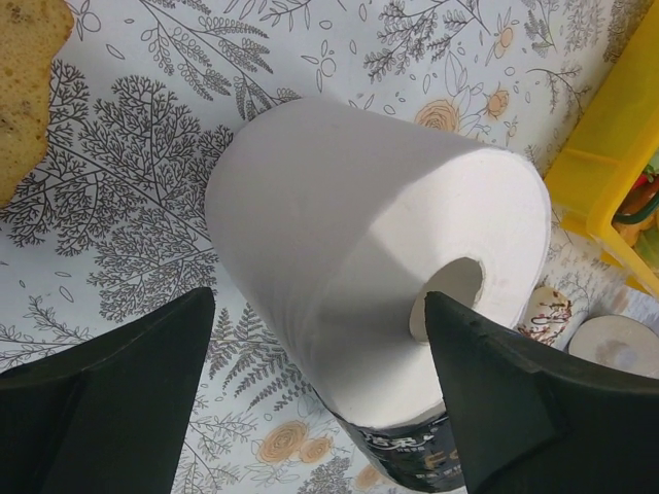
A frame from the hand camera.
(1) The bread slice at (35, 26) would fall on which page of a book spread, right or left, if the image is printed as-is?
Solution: left
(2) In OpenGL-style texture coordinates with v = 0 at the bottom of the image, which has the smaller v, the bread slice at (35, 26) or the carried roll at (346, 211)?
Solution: the carried roll
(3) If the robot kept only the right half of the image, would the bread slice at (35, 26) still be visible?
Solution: no
